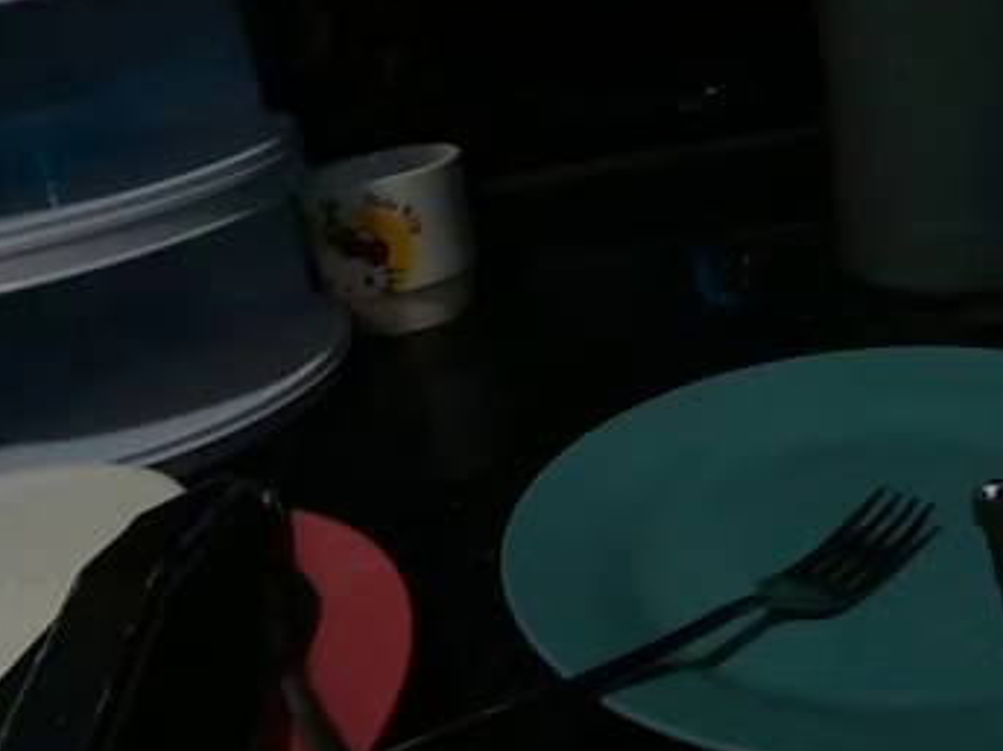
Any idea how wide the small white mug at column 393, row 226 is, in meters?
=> I'd put it at 0.077 meters.
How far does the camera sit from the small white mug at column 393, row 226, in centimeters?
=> Close to 57.5 centimeters.
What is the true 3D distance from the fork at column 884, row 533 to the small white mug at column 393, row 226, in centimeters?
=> They're about 31.3 centimeters apart.
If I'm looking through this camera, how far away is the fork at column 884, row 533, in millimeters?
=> That's 340 millimeters.
